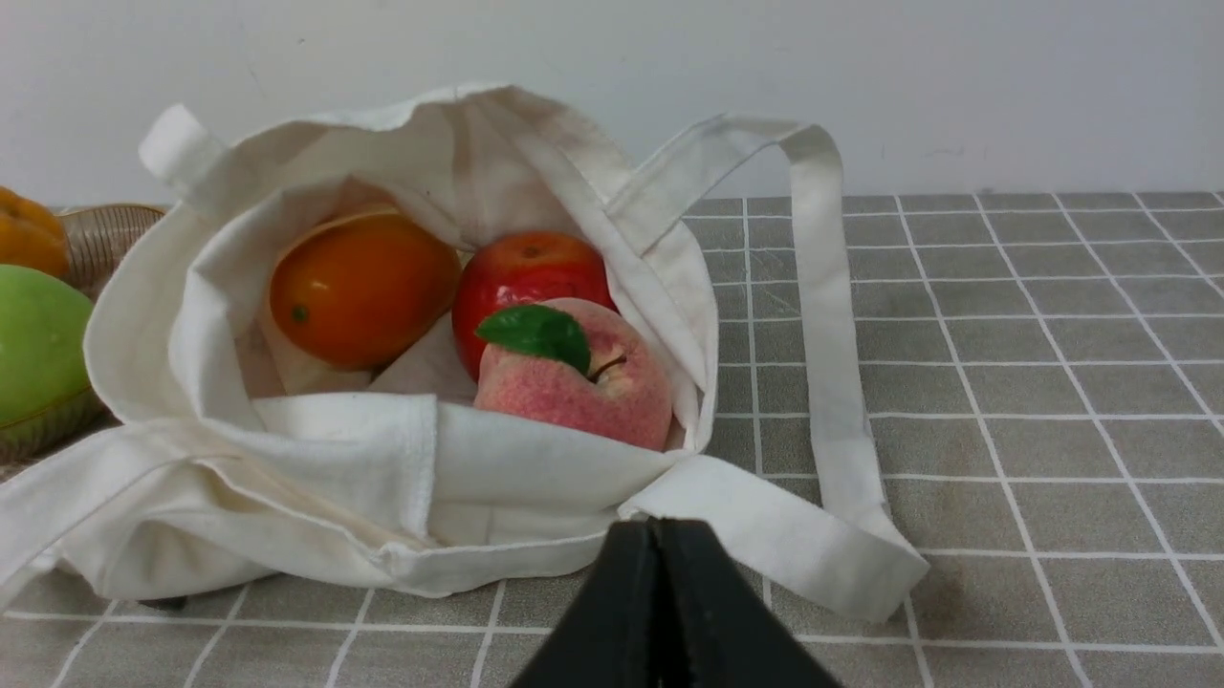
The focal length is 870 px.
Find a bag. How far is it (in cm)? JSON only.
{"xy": [382, 468], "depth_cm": 24.7}
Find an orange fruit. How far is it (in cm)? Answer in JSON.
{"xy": [362, 288], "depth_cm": 32.7}
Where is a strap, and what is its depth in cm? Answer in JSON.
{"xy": [765, 535], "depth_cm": 23.8}
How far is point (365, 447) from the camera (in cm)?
24.4
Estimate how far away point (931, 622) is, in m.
0.281
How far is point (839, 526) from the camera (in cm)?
23.2
